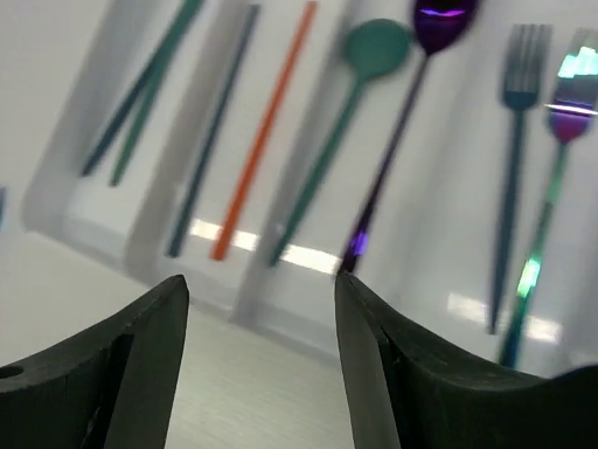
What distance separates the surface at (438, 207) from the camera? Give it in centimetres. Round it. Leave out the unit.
27
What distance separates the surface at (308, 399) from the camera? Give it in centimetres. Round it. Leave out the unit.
28
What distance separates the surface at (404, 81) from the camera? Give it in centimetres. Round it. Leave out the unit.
29
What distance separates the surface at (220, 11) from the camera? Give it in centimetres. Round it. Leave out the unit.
34
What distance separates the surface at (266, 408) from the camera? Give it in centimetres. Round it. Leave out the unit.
28
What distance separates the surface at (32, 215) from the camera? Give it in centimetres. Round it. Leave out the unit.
34
